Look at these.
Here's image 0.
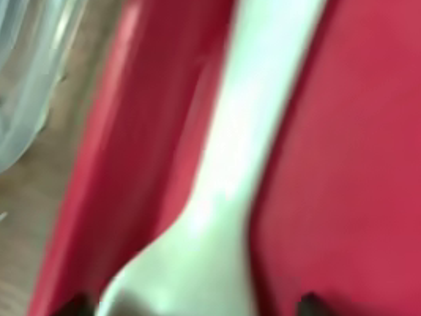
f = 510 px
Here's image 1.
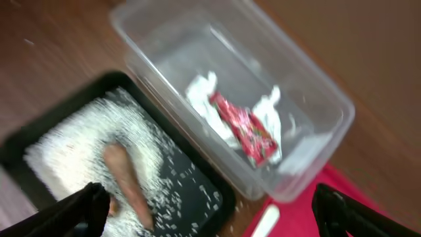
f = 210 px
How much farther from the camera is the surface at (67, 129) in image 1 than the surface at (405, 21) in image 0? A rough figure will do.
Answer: 212 millimeters
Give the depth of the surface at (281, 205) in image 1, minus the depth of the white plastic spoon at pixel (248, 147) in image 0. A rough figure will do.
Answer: 240 millimeters
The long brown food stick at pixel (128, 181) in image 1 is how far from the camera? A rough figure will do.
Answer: 284 millimeters
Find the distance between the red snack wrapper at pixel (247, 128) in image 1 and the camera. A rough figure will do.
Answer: 341 millimeters
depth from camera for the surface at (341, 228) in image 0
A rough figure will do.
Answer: 103 millimeters
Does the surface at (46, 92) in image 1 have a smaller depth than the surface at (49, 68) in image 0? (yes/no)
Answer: no
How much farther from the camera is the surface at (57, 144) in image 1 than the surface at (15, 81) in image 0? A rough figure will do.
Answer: 183 millimeters
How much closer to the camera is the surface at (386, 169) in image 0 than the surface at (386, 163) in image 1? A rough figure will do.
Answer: 306 millimeters
